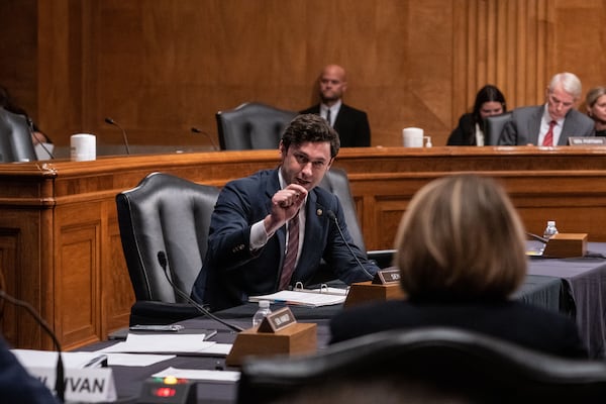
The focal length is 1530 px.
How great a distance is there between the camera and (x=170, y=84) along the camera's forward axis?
12.9m

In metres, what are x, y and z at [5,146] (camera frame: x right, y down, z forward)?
(-1.75, -0.32, 8.99)

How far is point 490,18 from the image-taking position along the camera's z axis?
39.9 feet

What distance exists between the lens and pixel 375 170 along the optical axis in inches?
372

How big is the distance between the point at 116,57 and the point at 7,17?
969mm

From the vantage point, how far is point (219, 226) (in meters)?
5.47

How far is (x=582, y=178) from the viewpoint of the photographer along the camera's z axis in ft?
30.4

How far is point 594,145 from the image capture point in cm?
935

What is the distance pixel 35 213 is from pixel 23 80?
616cm

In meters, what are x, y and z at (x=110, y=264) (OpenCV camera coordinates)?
(-0.97, 0.31, 7.70)

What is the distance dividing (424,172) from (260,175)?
3.75m

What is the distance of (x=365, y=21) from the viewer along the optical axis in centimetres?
1242

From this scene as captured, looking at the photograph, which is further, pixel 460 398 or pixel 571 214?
pixel 571 214

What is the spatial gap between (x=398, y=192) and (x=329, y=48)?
331 cm

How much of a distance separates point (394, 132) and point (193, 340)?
8555mm

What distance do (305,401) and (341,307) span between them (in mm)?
2780

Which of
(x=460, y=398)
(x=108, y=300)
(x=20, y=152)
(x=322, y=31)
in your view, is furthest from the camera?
(x=322, y=31)

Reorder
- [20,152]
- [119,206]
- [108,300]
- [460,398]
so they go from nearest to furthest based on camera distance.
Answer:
[460,398] < [119,206] < [108,300] < [20,152]

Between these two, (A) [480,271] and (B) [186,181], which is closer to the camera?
(A) [480,271]

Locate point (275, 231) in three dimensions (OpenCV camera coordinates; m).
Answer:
(-0.10, 0.11, 5.49)

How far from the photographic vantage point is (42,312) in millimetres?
6900

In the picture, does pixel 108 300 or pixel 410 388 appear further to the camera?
pixel 108 300

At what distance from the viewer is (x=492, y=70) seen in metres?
12.2
